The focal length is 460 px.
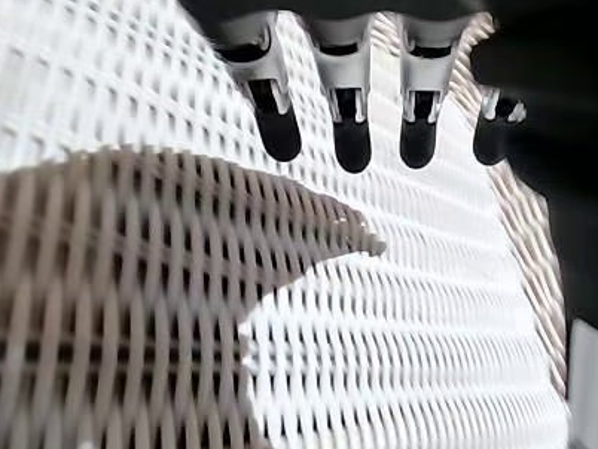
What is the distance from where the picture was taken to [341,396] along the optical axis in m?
0.16

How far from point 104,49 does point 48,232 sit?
7.0 cm

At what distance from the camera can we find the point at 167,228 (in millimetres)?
151

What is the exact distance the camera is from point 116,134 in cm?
15.7

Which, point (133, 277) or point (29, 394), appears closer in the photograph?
point (29, 394)

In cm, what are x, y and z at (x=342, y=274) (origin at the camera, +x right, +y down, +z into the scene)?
(1.8, 2.0, 18.8)

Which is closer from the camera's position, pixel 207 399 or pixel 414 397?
pixel 207 399

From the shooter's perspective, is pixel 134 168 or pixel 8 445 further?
pixel 134 168

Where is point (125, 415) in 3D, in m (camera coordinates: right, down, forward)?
(-0.043, 0.048, 0.118)

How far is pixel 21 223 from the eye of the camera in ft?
0.42

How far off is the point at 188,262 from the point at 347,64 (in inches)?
2.93

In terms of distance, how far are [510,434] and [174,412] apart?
0.16 m

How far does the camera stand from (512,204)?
29.9 cm

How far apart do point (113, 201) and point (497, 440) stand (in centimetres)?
18.5

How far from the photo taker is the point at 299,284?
0.565 ft

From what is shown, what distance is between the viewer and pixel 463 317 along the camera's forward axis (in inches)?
8.77

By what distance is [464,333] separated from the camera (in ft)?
0.71

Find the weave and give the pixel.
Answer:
(170, 394)
